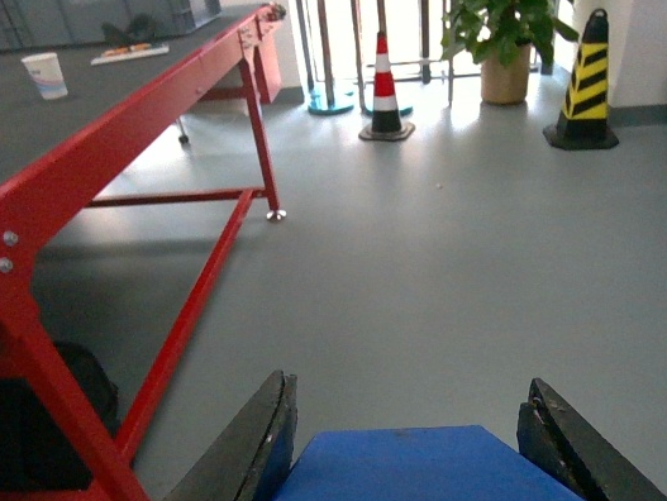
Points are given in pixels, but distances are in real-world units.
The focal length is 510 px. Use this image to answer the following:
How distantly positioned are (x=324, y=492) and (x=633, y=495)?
43 mm

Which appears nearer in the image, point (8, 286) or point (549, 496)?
point (549, 496)

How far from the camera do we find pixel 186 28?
1.730 meters

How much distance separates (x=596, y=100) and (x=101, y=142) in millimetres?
2445

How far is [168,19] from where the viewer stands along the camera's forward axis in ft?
5.551

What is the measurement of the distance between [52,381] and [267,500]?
0.848 m

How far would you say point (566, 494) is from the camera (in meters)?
0.071

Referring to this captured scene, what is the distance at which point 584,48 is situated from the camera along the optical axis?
245.8 centimetres

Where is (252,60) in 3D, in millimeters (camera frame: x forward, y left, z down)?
(2086, 322, -763)

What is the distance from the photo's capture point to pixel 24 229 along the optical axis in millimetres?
753

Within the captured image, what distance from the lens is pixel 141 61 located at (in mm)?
1431

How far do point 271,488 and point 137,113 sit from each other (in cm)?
114.4

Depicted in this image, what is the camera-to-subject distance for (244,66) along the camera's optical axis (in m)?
1.906

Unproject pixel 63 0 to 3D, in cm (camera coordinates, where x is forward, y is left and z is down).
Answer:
(172.2, 86.4, -80.6)

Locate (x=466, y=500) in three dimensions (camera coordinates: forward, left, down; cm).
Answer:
(7.2, -1.9, 3.7)

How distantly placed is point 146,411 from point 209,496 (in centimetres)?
133.1

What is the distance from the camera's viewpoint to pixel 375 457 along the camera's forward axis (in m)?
0.091

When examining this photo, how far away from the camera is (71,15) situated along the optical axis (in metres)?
1.740

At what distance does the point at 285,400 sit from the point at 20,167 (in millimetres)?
848
